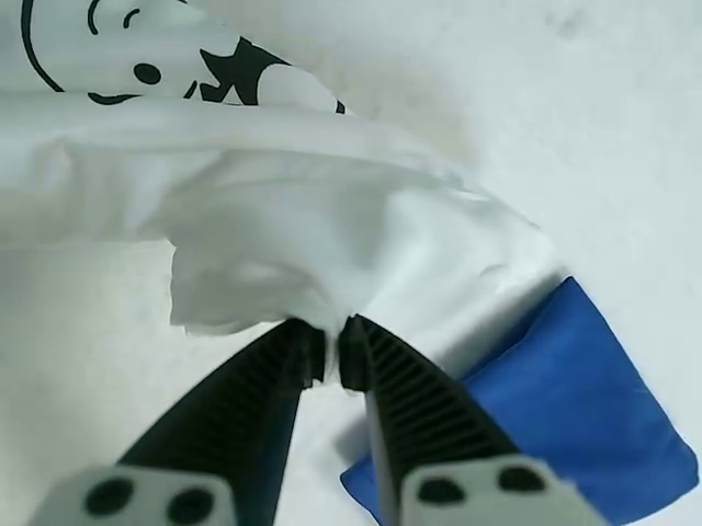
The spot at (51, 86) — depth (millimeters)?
200 mm.
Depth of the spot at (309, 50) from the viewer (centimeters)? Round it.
23 cm.
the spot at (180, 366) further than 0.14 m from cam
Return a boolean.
True
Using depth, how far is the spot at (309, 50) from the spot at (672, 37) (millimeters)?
189 mm.
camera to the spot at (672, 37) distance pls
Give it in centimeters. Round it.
26 cm.
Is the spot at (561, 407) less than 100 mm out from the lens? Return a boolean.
False
